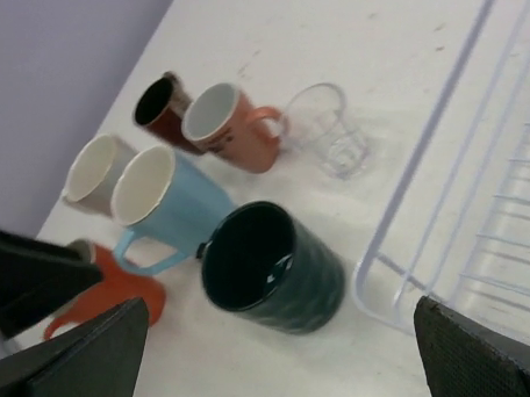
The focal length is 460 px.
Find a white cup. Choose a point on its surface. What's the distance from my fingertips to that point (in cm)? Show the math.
Where the fingertips would meet: at (278, 296), depth ~ 14.9 cm
White cup: at (99, 165), depth ~ 49.3 cm
Ahead = object depth - fingertip depth = 49.3 - 14.9 = 34.4 cm
Right of the fingertips ~ -19.7 cm
Down from the fingertips ~ -10.1 cm
Total distance = sqrt(ahead**2 + right**2 + down**2) = sqrt(34.4**2 + (-19.7)**2 + (-10.1)**2) = 40.9 cm
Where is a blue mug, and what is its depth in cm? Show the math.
Position in the image: (165, 200)
Edges: (117, 261), (195, 168)
Apparent size = sqrt((195 - 117)**2 + (261 - 168)**2) = 121 px
Actual size ~ 11.0 cm
Distance = focal length * actual size / apparent size = 460 * 11.0 / 121 = 41.8 cm
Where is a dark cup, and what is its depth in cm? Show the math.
Position in the image: (269, 272)
Edges: (216, 230), (325, 320)
Apparent size = sqrt((325 - 216)**2 + (320 - 230)**2) = 141 px
Actual size ~ 11.4 cm
Distance = focal length * actual size / apparent size = 460 * 11.4 / 141 = 37.2 cm
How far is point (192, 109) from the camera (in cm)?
46.0
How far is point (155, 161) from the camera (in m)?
0.427
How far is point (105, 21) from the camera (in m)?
0.779
